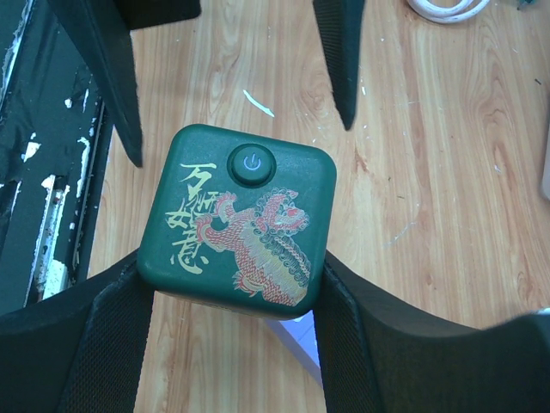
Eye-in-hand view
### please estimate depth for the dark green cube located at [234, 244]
about 4.3 inches

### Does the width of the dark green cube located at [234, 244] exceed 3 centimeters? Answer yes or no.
yes

